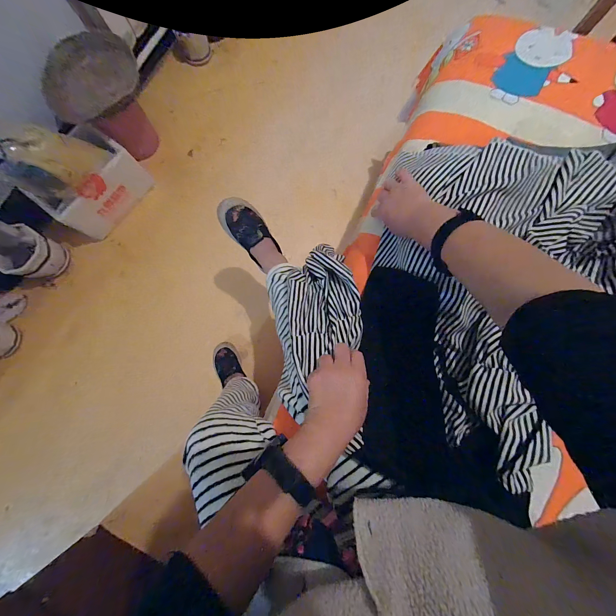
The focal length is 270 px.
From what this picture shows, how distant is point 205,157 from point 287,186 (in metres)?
0.38

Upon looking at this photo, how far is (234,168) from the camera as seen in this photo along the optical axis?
1.11 metres

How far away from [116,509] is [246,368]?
0.66 meters

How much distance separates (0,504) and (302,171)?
1.66 meters

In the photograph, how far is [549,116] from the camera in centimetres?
49.5

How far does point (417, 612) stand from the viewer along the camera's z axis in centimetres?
17.0

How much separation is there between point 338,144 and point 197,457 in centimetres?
114.4

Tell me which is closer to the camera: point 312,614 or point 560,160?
point 312,614

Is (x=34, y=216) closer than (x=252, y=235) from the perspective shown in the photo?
No

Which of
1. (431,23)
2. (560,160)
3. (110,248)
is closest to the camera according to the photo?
(560,160)

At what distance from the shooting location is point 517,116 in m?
0.51

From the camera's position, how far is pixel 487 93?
519 mm

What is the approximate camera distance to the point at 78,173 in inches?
33.78

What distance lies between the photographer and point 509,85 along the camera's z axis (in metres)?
0.52

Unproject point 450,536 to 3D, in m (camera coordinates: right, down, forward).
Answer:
(0.109, 0.176, 0.204)

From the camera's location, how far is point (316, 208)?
1.04 metres

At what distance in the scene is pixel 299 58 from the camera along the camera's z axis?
1103mm

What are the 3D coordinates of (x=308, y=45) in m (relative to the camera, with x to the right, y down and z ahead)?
(0.002, -1.055, 1.066)

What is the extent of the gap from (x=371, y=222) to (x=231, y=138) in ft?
3.04

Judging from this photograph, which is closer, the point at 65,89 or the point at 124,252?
the point at 65,89

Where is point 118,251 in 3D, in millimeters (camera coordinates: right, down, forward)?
(-789, -236, 1106)

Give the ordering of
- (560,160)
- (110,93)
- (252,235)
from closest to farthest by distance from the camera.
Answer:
1. (560,160)
2. (252,235)
3. (110,93)

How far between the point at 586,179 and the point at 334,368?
1.633 feet
